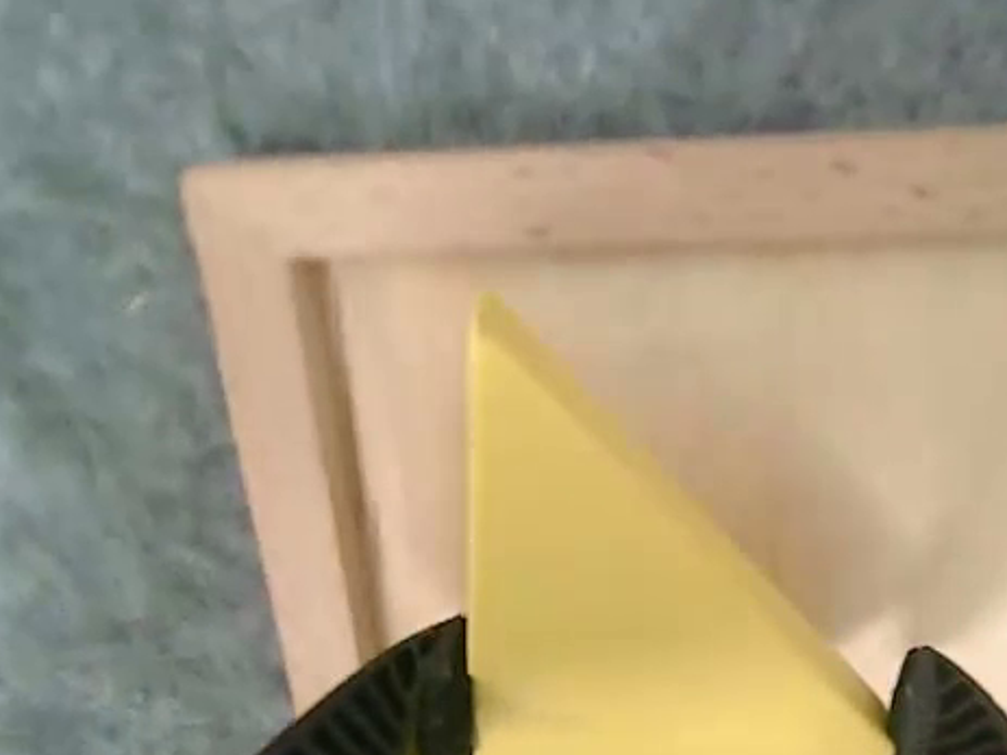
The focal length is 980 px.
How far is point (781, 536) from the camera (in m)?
0.124
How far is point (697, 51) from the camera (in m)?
0.103
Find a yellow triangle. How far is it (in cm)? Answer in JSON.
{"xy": [599, 677], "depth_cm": 11.0}
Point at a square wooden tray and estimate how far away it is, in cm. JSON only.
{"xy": [251, 412], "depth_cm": 11.1}
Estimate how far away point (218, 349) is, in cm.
10.7
